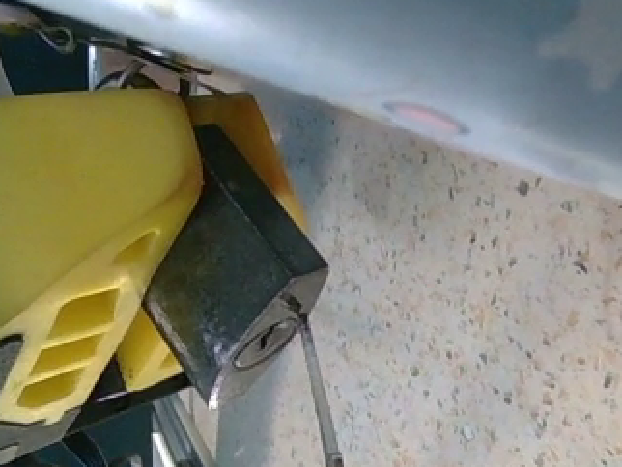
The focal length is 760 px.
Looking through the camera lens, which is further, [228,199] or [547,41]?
[228,199]

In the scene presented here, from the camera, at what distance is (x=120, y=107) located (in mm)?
100

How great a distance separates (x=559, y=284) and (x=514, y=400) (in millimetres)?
31

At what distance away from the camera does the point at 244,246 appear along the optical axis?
100 mm

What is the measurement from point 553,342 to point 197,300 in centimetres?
7.8

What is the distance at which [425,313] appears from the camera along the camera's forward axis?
7.95 inches

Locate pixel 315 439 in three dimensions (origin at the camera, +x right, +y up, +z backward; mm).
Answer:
(2, -80, -290)

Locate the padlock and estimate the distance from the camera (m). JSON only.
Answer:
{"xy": [228, 286], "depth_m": 0.103}

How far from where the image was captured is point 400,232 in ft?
0.71

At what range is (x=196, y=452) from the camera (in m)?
0.54

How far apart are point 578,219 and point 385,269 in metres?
0.09

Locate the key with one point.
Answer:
[327,440]

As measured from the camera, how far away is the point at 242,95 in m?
0.11

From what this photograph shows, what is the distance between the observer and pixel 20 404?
121mm

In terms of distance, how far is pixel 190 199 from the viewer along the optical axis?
0.10m

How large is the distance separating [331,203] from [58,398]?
154mm

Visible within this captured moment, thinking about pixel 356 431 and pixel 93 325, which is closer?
pixel 93 325

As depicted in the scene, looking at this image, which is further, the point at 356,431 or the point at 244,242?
the point at 356,431

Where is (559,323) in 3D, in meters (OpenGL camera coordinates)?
(0.049, -0.018, -0.147)
